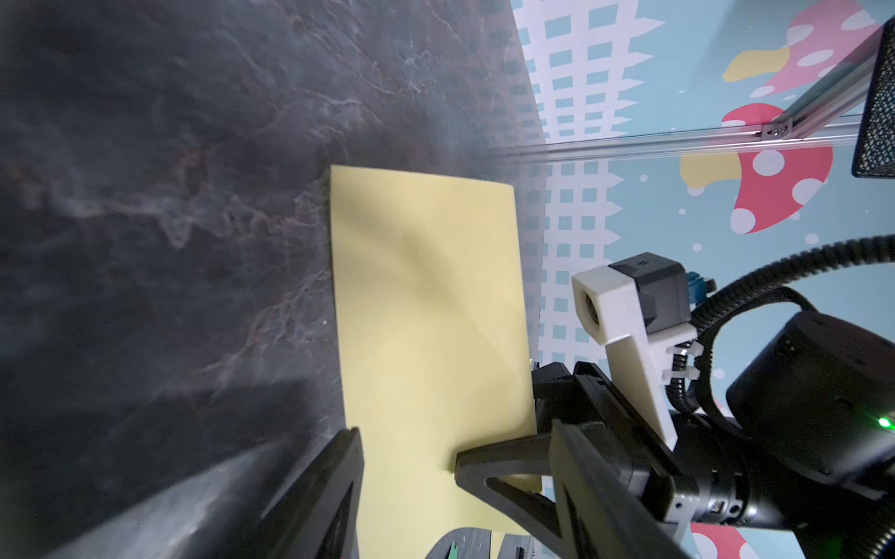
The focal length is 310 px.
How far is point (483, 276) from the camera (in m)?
0.138
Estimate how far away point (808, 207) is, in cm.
57.6
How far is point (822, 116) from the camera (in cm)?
49.2
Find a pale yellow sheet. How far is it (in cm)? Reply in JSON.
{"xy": [439, 266], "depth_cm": 12.5}
